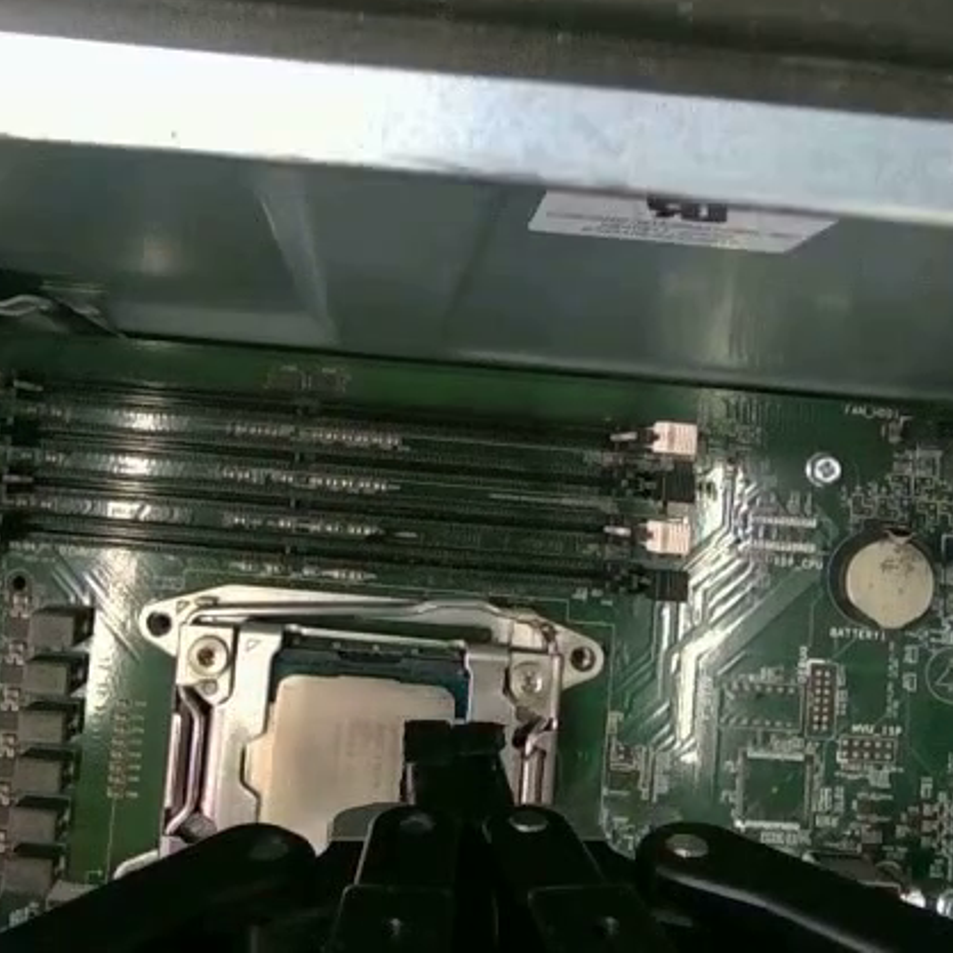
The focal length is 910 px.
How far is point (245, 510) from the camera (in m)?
0.20
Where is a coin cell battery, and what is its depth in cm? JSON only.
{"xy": [881, 579], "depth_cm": 19.9}
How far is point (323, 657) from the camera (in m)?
0.20
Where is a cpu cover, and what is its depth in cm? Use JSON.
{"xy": [366, 645], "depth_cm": 19.7}
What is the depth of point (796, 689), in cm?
20.2
